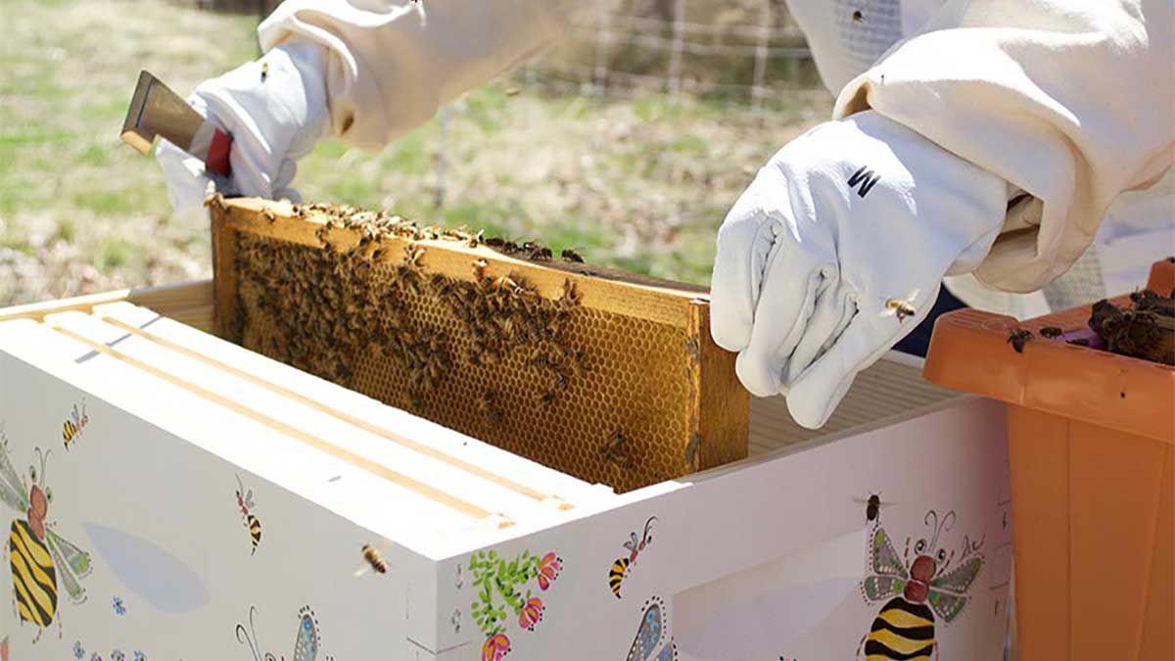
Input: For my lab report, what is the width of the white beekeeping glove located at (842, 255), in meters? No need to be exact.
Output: Approximately 0.12m.
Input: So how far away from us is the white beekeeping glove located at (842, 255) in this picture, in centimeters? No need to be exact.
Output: Approximately 99cm.
